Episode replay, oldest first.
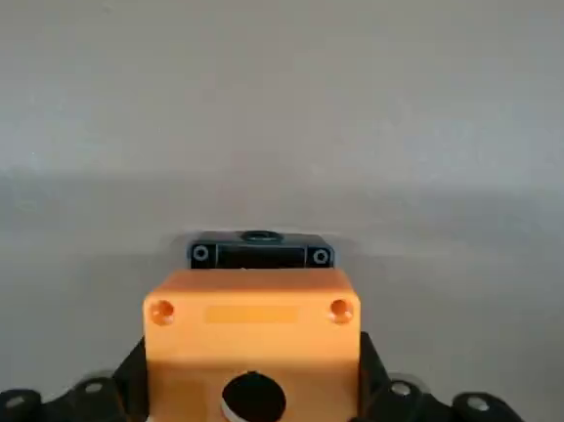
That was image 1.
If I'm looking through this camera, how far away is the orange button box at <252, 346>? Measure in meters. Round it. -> 0.12 m
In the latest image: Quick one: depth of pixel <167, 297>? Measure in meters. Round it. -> 0.12 m
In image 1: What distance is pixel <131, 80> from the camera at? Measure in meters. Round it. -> 0.20 m
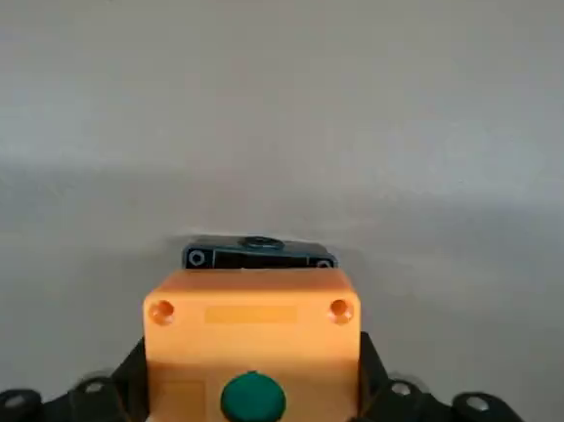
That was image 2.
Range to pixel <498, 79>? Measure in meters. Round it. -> 0.20 m
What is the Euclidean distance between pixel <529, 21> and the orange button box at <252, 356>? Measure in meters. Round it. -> 0.21 m
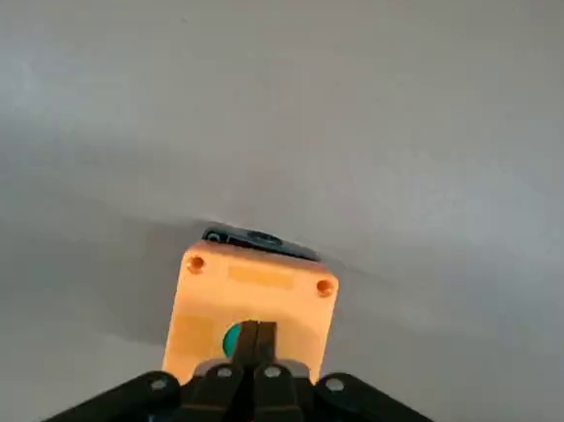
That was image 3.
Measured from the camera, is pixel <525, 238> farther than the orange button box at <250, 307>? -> yes
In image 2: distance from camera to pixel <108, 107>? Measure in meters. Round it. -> 0.19 m
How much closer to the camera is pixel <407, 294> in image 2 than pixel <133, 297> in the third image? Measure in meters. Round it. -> 0.03 m
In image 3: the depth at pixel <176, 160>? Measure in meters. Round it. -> 0.23 m
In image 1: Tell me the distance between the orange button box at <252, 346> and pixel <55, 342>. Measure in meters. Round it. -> 0.15 m
